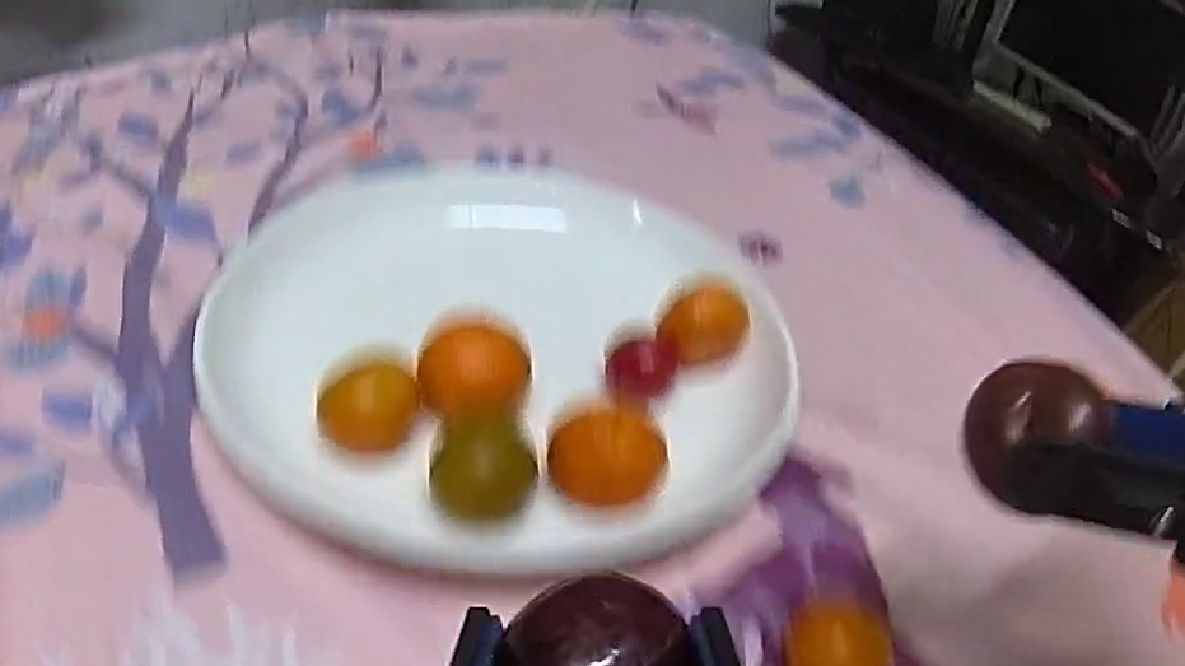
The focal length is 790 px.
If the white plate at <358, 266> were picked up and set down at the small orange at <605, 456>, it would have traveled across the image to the right.
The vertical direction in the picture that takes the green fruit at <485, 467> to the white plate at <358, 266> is up.
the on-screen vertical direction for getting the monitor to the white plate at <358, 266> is down
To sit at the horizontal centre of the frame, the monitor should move left.
